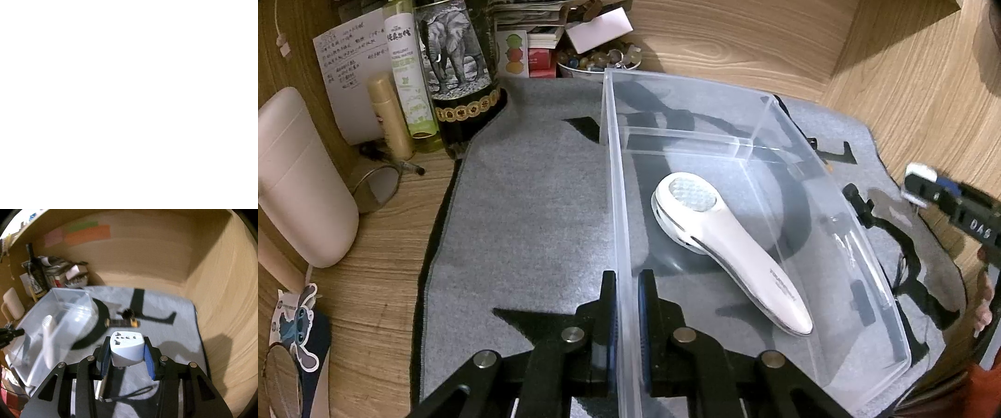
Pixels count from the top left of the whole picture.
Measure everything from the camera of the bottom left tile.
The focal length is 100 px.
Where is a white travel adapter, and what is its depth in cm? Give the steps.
Position in the image: (127, 349)
Opposite edges: (110, 348), (144, 348)
Size in the image = 144 - 110 = 34 px
True size: about 3.5 cm
Distance from the camera = focal length * true size / size in the image = 100 * 3.5 / 34 = 10.3 cm
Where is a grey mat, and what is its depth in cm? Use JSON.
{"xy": [169, 325], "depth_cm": 25.4}
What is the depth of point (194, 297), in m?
0.276
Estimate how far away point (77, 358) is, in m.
0.185
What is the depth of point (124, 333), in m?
0.116
